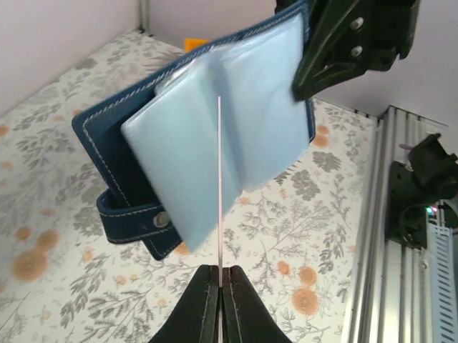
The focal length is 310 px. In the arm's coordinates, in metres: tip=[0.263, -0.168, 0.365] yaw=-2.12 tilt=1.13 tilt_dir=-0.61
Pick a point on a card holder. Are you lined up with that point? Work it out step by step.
Card holder: pixel (134, 216)
Where the gripper would land if lowered vertically: below the image
Offset right in the image ≈ -0.038 m
Offset up in the image ≈ 0.049 m
Image right, in the arm's axes = (cos(yaw), sin(yaw)) = (cos(-2.12), sin(-2.12)) = (-0.522, -0.853)
Image up, in the arm's axes = (-sin(yaw), cos(yaw)) = (0.853, -0.522)
Move = offset right · image right + offset up · image up = -0.038 · (-0.522, -0.853) + 0.049 · (0.853, -0.522) = (0.062, 0.007) m
Goal = tip + move = (0.263, -0.168) + (0.062, 0.007) = (0.325, -0.161) m
Distance to move = √(0.062² + 0.007²) = 0.062 m
Lined up (within 0.02 m)? 0.062 ≥ 0.02, so no
